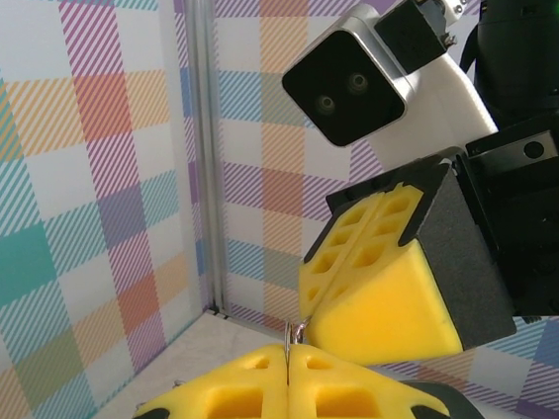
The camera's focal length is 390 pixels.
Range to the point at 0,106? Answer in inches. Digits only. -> 17.7
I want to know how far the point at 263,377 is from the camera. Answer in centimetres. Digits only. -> 7.3
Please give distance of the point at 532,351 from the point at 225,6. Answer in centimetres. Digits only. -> 78.9
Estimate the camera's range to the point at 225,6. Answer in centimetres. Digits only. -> 67.6
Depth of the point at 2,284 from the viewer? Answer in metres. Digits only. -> 0.485
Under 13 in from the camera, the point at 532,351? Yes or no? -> No
